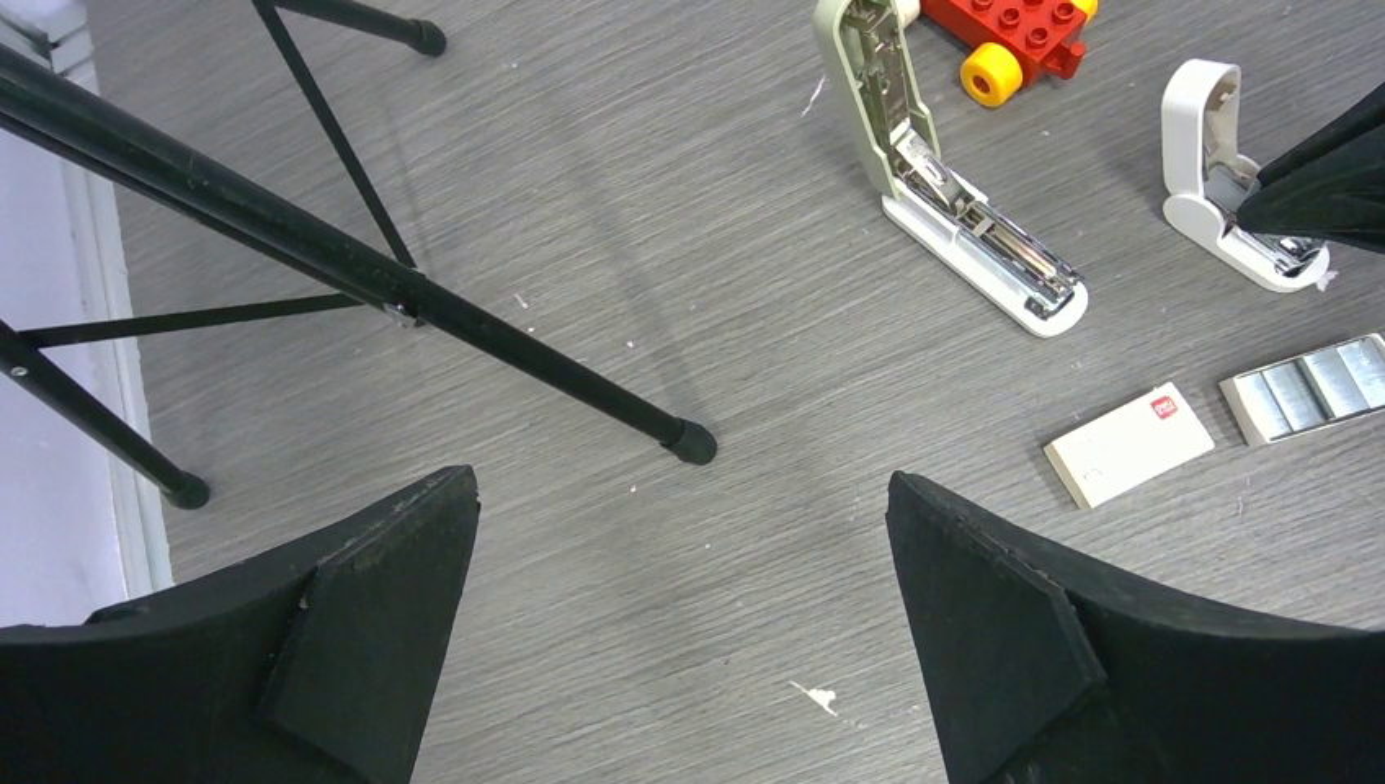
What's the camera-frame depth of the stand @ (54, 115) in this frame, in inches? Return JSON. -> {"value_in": 6}
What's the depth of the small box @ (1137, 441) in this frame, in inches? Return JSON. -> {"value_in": 11}
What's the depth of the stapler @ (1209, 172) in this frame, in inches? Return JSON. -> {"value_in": 12}
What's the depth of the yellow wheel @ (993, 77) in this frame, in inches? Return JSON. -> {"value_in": 13}
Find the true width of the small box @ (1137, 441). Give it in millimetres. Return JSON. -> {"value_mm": 30}
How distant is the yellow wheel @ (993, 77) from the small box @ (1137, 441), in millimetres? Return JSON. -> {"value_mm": 175}
